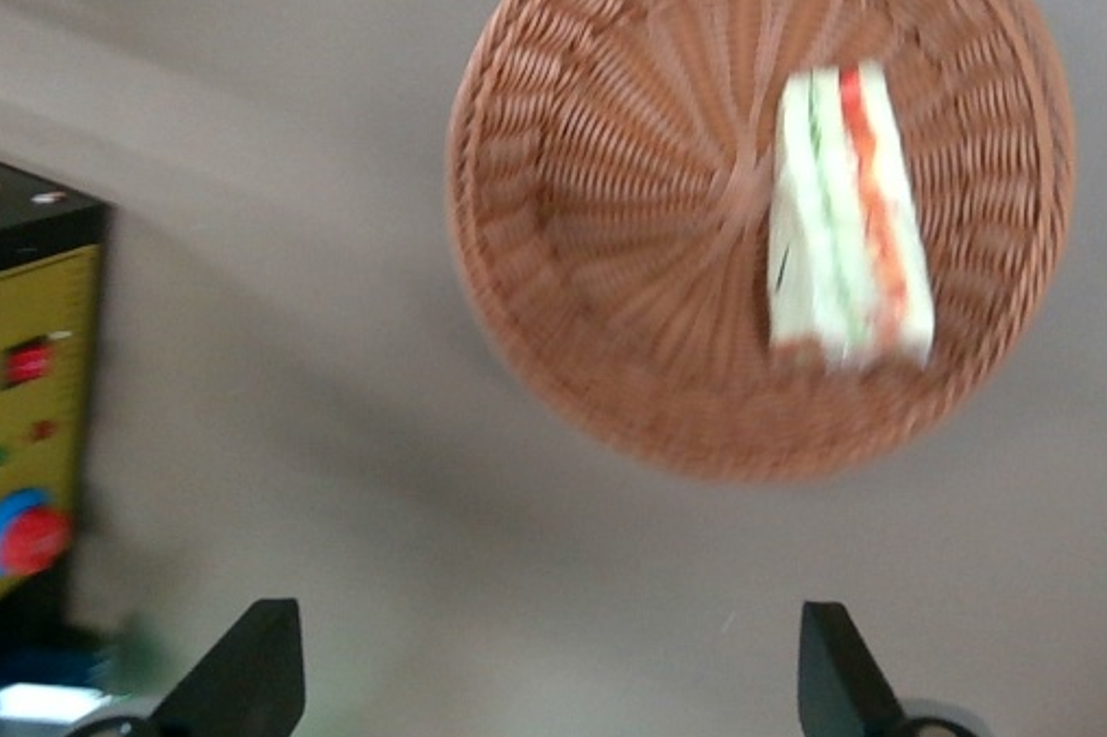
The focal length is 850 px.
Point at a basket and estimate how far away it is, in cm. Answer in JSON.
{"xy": [611, 123], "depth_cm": 43.9}
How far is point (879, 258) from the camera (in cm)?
34.9
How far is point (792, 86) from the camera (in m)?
0.41
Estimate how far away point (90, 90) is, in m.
0.48
